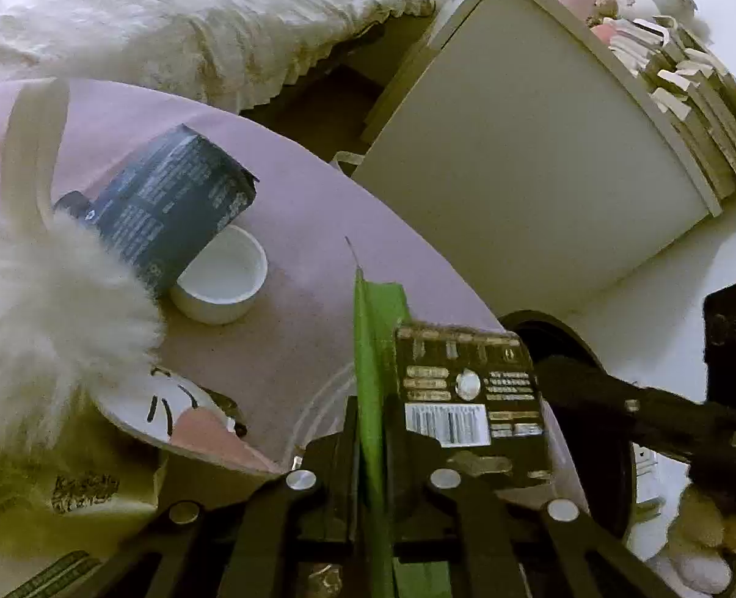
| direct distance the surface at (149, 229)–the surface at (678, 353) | 77 centimetres |
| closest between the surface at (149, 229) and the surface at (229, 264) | The surface at (149, 229) |
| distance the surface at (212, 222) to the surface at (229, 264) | 2 centimetres |
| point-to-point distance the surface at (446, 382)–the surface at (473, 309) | 8 centimetres |
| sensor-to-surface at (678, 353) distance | 52 centimetres |
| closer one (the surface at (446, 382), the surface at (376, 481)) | The surface at (376, 481) |
